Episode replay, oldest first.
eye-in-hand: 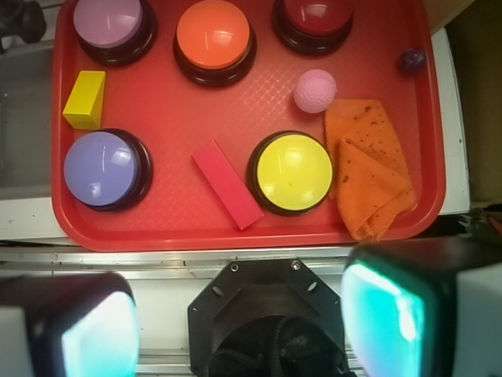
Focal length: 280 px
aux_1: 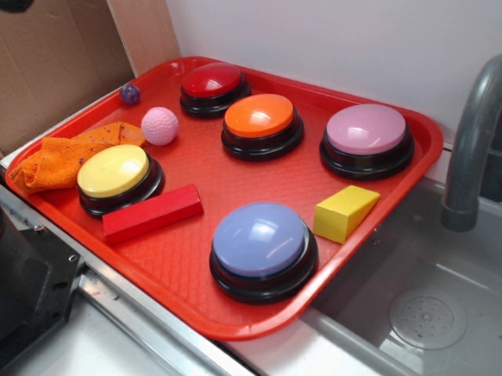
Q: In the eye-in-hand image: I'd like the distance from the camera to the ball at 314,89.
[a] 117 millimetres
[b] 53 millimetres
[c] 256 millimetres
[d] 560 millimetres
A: c
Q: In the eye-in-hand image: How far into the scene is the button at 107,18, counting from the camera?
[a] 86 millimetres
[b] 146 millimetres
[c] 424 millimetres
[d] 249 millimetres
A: d
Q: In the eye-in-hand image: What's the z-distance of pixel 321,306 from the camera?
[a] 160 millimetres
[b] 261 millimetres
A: b
